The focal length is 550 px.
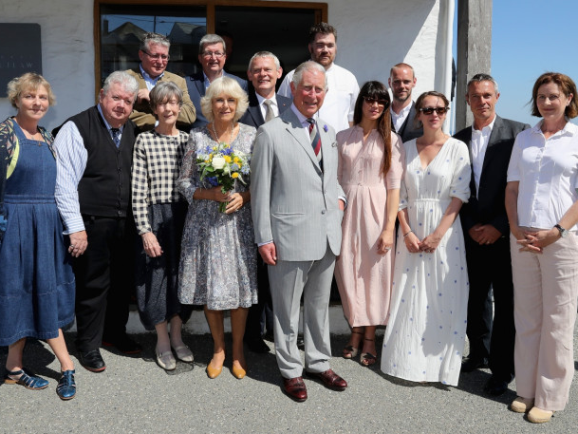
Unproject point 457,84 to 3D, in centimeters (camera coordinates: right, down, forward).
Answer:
(179, -140, 591)

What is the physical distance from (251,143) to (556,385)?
8.55ft

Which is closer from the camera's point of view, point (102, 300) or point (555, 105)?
point (555, 105)

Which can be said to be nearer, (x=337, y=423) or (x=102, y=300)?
(x=337, y=423)

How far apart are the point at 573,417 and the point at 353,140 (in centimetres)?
240

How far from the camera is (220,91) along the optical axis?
3803mm

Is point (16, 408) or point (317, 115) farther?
point (317, 115)

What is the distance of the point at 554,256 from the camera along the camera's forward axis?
354cm

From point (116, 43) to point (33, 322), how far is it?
3.60 m

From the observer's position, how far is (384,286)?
4275 mm

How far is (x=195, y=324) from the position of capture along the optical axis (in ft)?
16.8

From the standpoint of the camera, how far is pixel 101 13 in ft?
20.0

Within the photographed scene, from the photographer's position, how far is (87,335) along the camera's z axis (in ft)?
13.9

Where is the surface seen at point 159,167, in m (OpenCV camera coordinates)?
(-0.94, -0.36, 4.04)

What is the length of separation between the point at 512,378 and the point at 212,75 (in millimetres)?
3389

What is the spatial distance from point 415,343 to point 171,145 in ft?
7.56

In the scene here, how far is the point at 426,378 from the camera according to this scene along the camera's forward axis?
13.2 feet

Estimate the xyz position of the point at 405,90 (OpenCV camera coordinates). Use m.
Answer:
(0.97, -1.05, 4.62)

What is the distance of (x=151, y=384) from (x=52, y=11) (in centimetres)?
419

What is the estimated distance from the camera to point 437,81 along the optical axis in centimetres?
648

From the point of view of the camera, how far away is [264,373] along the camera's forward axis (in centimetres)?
426
